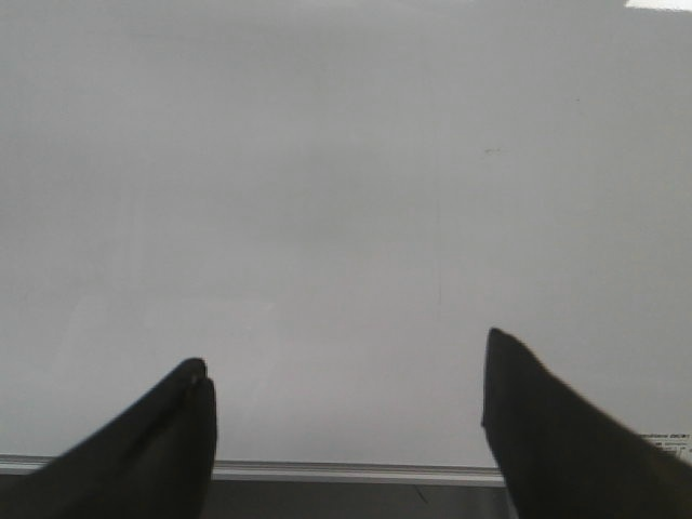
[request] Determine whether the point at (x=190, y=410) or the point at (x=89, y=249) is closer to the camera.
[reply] the point at (x=190, y=410)
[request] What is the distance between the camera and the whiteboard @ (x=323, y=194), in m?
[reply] 0.321 m
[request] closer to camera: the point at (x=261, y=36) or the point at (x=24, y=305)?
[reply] the point at (x=261, y=36)
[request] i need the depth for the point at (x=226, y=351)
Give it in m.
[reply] 0.362 m
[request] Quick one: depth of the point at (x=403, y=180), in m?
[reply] 0.319 m
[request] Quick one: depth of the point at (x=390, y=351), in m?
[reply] 0.363 m
